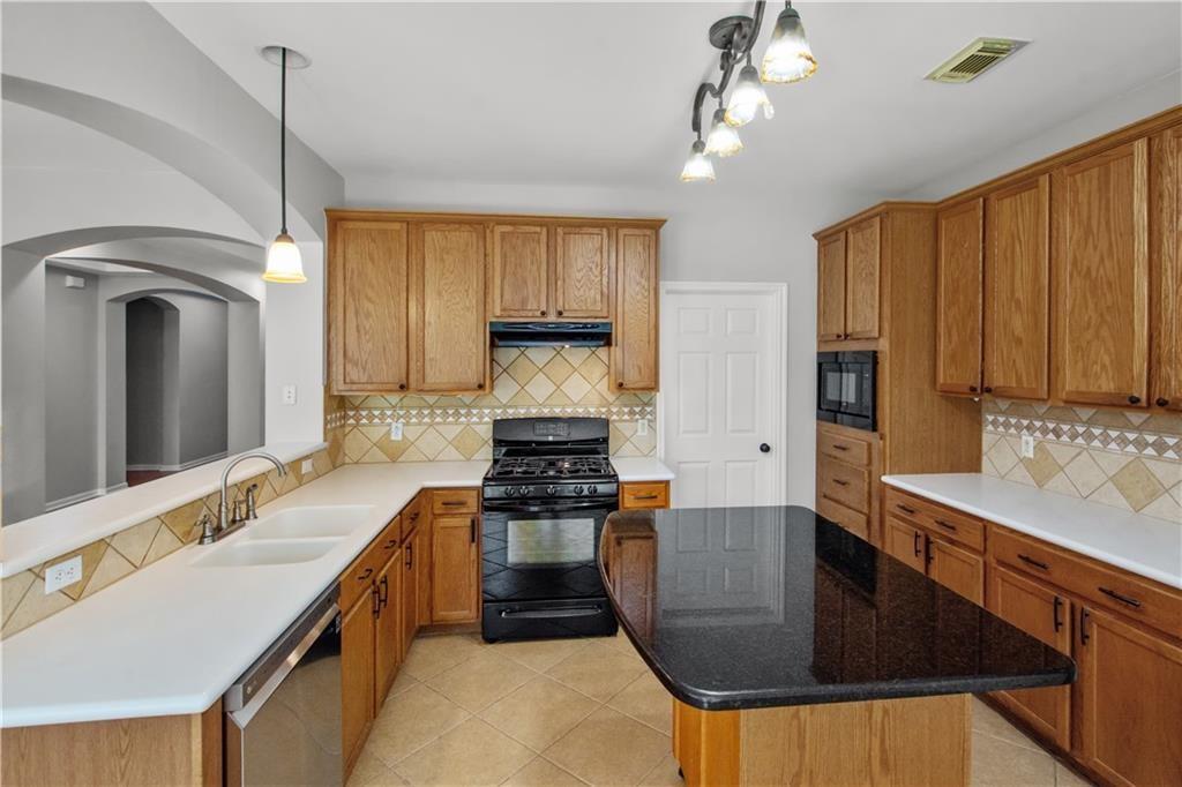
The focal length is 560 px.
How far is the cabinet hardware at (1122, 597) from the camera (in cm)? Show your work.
Opposite edges: (1098, 589), (1141, 605)
True size ≈ 15.3 cm
Size in pixels = √((1141 - 1098)² + (605 - 589)²) = 46 px
Depth = focal length × true size / size in pixels = 560 × 15.3 / 46 = 186.3 cm
